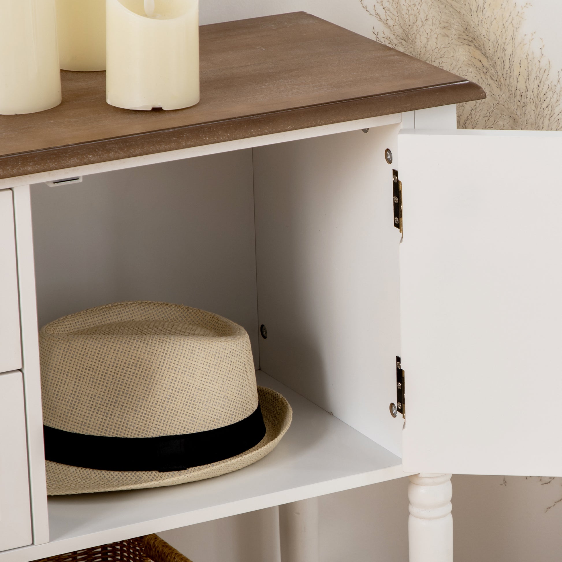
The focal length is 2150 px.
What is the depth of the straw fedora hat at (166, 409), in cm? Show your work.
Opposite edges: (42, 409), (291, 409)
Actual size ≈ 22.0 cm
Apparent size = 291 - 42 = 249 px
Distance from the camera = focal length * actual size / apparent size = 2150 * 22.0 / 249 = 190.0 cm
